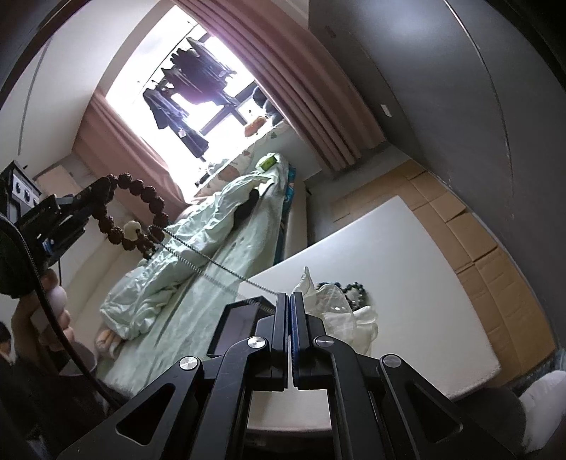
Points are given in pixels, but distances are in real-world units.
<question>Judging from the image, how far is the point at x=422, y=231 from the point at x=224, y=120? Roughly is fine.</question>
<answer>286 cm</answer>
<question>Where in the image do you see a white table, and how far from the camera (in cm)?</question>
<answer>x=406, y=255, 28 cm</answer>
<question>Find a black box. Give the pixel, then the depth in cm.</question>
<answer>x=237, y=325, 36 cm</answer>
